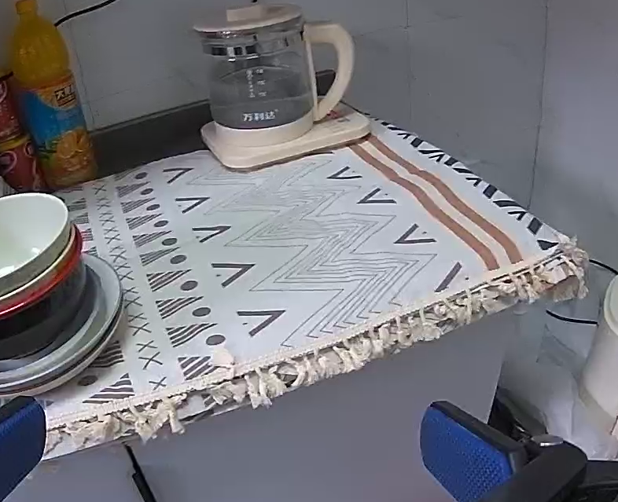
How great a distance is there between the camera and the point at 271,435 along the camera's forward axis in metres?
0.598

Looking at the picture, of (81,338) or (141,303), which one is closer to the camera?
(81,338)

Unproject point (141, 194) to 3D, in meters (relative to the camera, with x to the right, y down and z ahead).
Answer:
(-0.219, -0.075, 0.744)

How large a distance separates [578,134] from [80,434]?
115.2 cm

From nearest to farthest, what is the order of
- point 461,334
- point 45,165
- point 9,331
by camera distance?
point 9,331 → point 461,334 → point 45,165

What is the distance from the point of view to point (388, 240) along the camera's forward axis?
0.618m

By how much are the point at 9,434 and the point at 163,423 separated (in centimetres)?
39.3

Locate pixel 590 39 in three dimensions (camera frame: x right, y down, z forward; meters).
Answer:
(0.591, -0.429, 1.052)

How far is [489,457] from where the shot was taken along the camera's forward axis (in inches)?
4.02

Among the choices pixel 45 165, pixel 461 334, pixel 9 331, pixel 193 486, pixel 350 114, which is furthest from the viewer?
pixel 350 114

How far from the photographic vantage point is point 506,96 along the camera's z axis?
3.928ft

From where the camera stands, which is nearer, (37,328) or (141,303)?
(37,328)

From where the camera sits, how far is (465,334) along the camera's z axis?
654mm

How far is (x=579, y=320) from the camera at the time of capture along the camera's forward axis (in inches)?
46.50

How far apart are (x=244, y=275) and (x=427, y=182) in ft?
0.880

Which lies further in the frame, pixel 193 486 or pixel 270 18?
pixel 270 18

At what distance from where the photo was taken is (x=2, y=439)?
10.2 cm

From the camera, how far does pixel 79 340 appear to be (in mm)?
458

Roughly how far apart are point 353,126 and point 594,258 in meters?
0.766

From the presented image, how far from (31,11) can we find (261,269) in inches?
17.85

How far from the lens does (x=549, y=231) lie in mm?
620

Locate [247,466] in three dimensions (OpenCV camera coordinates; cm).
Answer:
(-6.3, 23.5, 60.8)

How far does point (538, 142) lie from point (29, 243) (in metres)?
1.171
